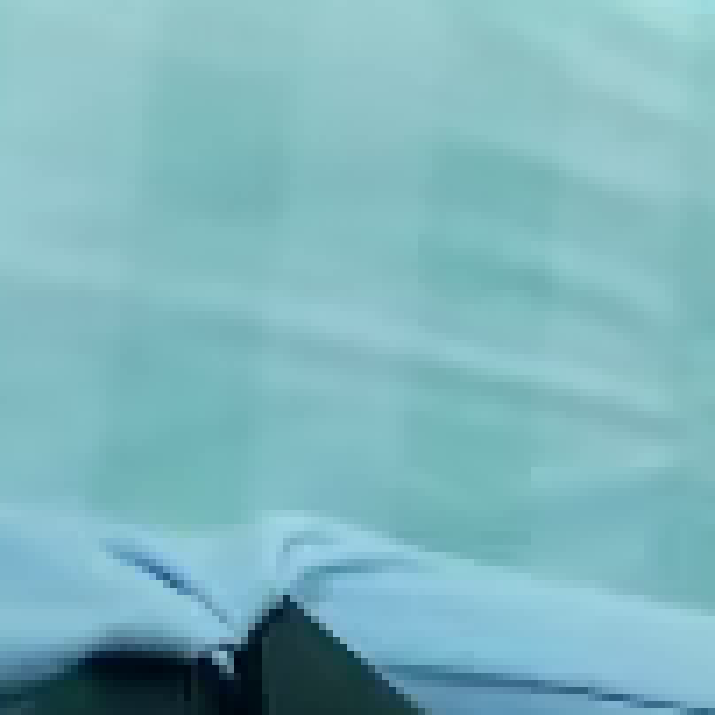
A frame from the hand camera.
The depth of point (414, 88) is four hundred fifty-eight millimetres.
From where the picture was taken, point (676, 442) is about four hundred seventy-three millimetres away.
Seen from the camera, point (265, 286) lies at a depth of four hundred forty-one millimetres.
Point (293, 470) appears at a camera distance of four hundred twenty-eight millimetres.
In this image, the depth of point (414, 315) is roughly four hundred fifty-five millimetres.
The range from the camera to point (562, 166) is four hundred seventy millimetres.
